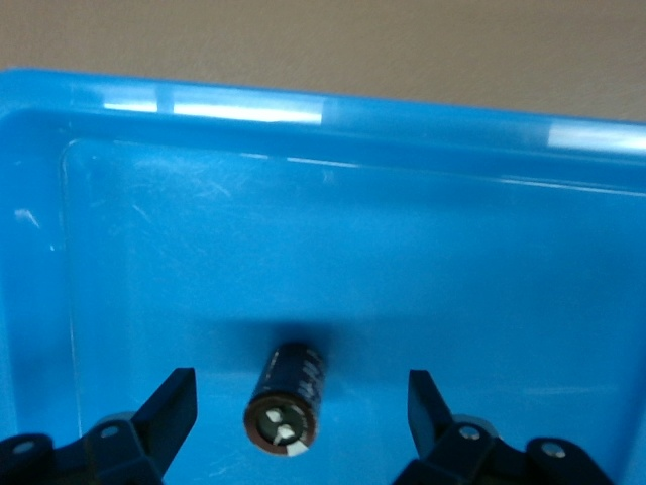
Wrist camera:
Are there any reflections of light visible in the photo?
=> Yes, bright white reflections show along the tray's glossy far rim.
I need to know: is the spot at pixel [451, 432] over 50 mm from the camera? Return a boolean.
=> True
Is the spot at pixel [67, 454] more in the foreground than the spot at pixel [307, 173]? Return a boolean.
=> True
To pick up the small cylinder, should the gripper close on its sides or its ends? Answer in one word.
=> Sides
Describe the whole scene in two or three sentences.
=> A small dark cylinder, which looks like a capacitor, lies in a blue plastic tray. Two black gripper fingers reach in from the bottom corners, one on each side of it. A plain tan surface is visible beyond the tray's far edge.
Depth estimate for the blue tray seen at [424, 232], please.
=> 173 mm.
